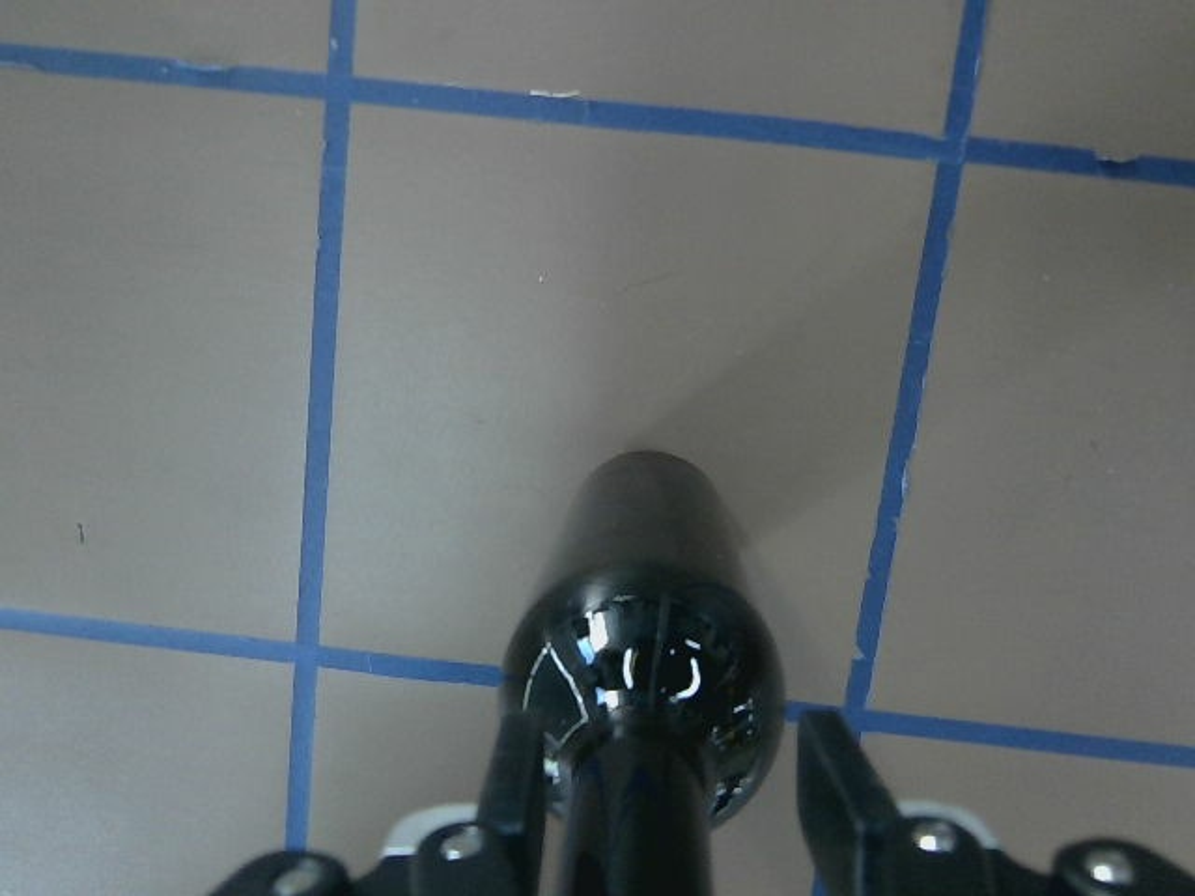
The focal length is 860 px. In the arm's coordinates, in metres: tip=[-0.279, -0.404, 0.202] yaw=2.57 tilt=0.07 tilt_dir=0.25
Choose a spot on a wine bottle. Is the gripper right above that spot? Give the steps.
Wine bottle: pixel (645, 656)
Where the gripper would land: (669, 760)
Gap right in the picture ≈ -0.004 m
Gap up in the picture ≈ 0.006 m
Picture right, in the arm's axes = (cos(yaw), sin(yaw)) = (cos(2.57), sin(2.57)) = (-0.841, 0.541)
Picture up, in the arm's axes = (-sin(yaw), cos(yaw)) = (-0.541, -0.841)
Move = gap right * picture right + gap up * picture up = -0.004 * (-0.841, 0.541) + 0.006 * (-0.541, -0.841) = (0.000, -0.007) m
Goal = tip + move = (-0.279, -0.404) + (0.000, -0.007) = (-0.279, -0.411) m
Length of the move = sqrt(0.000^2 + (-0.007)^2) = 0.007 m
Lined up (within 0.02 m)? 0.007 < 0.02, so yes
